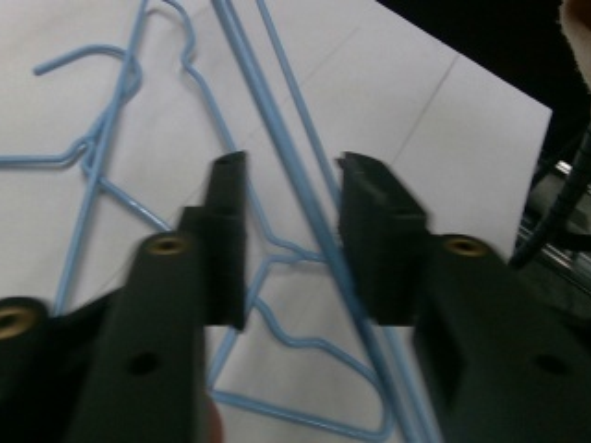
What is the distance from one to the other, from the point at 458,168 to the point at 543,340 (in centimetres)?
28.8

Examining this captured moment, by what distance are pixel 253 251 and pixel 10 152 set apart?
0.481 feet

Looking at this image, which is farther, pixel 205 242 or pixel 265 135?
pixel 265 135

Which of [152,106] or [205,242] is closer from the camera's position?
[205,242]

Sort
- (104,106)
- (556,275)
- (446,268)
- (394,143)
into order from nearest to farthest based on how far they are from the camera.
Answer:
(446,268), (104,106), (394,143), (556,275)

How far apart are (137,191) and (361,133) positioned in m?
0.17

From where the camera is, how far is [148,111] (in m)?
0.25

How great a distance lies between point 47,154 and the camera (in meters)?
0.22

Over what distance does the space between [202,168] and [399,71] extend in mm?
217

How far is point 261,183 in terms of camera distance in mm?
257

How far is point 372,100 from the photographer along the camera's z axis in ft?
1.09

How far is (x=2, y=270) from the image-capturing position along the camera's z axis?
181mm

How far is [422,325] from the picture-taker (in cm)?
8.0

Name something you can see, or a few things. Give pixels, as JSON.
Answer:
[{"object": "blue hangers", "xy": [320, 222]}]

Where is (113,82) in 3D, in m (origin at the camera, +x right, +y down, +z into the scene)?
(-0.121, -0.093, 0.257)

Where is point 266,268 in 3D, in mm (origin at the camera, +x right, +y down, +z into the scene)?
(-17, 27, 228)

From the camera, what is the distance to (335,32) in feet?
1.19

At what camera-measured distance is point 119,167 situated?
0.23m
